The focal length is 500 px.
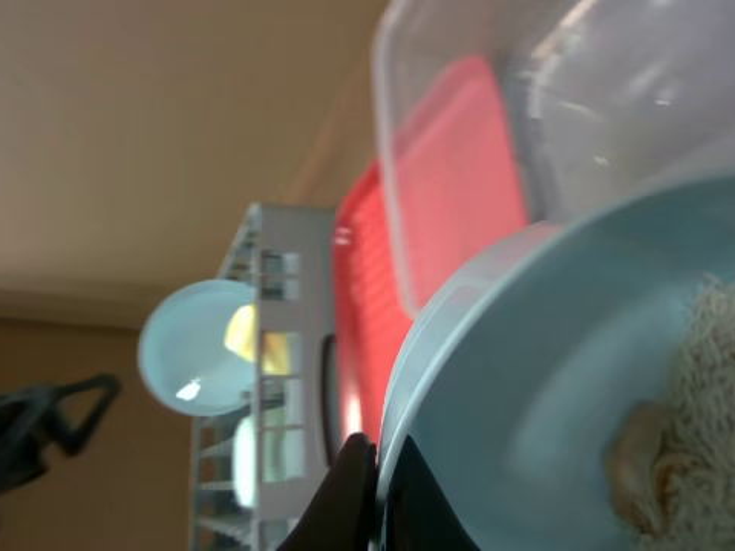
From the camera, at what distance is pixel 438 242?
1.311 ft

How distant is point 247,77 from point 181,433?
2.455 feet

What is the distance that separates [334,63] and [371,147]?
5.94 inches

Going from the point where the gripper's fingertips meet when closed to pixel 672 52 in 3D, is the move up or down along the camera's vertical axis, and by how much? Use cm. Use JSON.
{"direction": "up", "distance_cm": 14.1}

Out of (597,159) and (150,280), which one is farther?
(150,280)

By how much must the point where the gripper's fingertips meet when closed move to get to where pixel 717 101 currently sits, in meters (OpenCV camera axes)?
(0.149, -0.110, 0.114)

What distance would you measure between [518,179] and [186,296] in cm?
51.4

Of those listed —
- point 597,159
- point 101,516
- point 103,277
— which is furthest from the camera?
point 103,277

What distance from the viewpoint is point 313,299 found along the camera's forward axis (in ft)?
1.855

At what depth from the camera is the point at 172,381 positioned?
0.635 metres

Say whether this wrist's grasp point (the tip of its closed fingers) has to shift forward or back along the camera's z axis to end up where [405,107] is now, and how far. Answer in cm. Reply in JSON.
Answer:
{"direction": "forward", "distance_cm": 18.7}

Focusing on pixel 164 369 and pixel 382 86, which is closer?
pixel 382 86

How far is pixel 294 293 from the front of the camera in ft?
1.839

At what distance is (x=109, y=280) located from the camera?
1041mm

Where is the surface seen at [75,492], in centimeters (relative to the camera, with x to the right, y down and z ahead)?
(-53.0, 39.5, 91.1)

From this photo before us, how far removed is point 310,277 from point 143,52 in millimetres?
326

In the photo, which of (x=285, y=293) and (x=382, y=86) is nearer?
(x=382, y=86)

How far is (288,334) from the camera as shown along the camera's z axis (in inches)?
21.26

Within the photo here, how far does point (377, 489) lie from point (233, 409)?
1.937ft

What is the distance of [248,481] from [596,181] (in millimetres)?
451

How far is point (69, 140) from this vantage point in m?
0.691

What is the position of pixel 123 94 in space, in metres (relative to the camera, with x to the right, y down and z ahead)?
(-0.308, -0.229, 0.631)

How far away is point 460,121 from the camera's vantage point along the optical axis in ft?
1.271

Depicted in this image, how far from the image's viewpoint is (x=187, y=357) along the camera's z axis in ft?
2.164

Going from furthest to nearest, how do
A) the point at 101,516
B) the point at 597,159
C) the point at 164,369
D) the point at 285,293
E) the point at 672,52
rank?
the point at 101,516 > the point at 164,369 > the point at 285,293 > the point at 597,159 > the point at 672,52

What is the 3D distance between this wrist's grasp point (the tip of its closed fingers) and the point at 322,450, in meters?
0.443

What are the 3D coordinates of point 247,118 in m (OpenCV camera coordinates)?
(-0.165, -0.216, 0.685)
